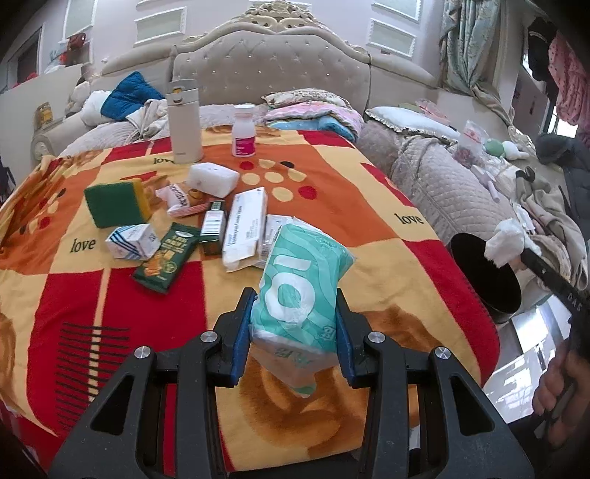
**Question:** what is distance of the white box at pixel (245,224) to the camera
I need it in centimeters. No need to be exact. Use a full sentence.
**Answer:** The white box at pixel (245,224) is at a depth of 25 cm.

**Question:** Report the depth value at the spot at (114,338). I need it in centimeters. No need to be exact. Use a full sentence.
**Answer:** The image puts the spot at (114,338) at a depth of 15 cm.

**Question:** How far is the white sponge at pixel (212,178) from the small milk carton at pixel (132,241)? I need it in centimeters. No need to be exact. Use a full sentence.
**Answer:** Measured point to point, the white sponge at pixel (212,178) and the small milk carton at pixel (132,241) are 12 cm apart.

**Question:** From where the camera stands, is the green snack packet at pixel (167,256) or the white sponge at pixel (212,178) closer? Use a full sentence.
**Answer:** From the camera's viewpoint, the closer of the green snack packet at pixel (167,256) and the white sponge at pixel (212,178) is the green snack packet.

